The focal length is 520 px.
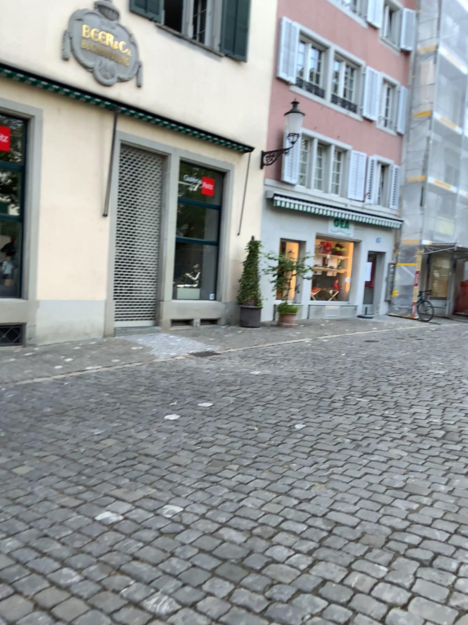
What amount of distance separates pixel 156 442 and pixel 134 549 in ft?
5.47

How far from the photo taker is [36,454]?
394 centimetres

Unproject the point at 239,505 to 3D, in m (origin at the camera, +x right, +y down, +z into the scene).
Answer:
(0.02, 1.14, 3.03)

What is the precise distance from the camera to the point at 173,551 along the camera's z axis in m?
2.54

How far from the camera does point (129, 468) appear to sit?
3650 mm

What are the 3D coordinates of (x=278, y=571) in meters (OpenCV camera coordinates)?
(0.20, 1.19, 2.36)

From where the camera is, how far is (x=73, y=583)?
90.7 inches

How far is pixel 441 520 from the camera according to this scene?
2.83 meters

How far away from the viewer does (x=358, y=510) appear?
9.66ft

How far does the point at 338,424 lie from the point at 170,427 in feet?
4.95

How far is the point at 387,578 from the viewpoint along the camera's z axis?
2.29 m

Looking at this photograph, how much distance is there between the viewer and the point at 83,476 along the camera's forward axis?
353cm

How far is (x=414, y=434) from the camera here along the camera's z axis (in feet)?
14.1

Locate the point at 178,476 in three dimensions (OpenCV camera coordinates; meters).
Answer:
(-0.39, 1.12, 3.50)
